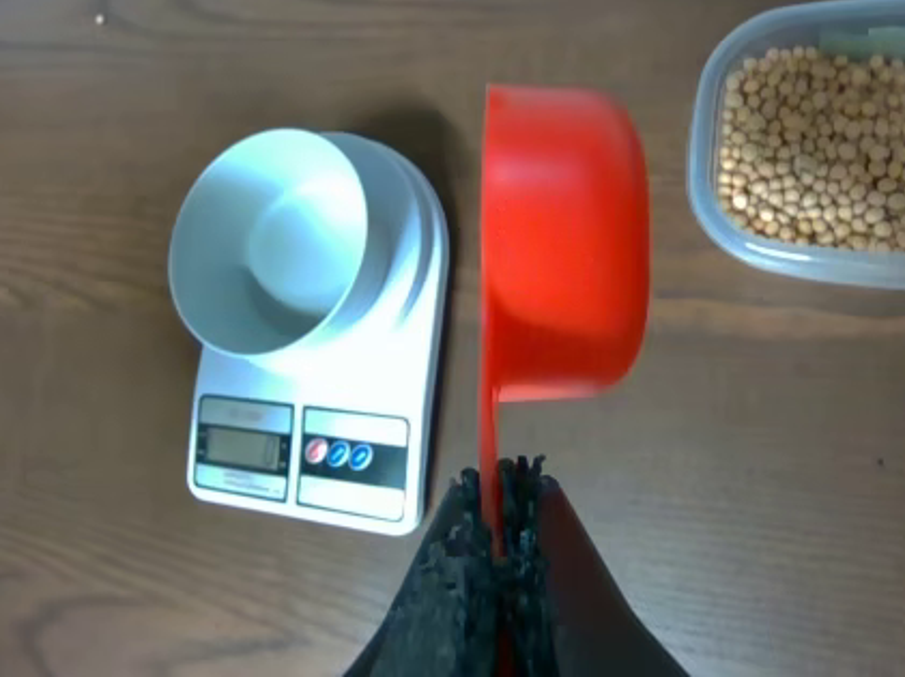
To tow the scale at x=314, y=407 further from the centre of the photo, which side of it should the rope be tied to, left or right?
Left.

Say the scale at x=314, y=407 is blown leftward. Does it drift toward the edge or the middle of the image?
The edge.

